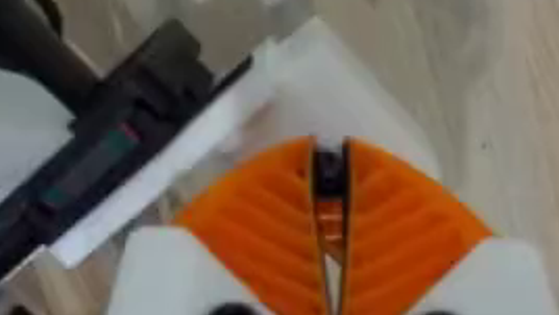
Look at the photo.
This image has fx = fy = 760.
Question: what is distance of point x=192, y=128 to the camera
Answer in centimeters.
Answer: 18.2

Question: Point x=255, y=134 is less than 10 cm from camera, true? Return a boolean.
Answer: False

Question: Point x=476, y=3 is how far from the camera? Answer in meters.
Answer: 0.359

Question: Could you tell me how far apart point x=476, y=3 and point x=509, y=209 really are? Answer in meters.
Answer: 0.110

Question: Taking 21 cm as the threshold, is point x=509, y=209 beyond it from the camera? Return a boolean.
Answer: True

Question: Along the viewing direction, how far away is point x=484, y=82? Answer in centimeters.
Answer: 37.2

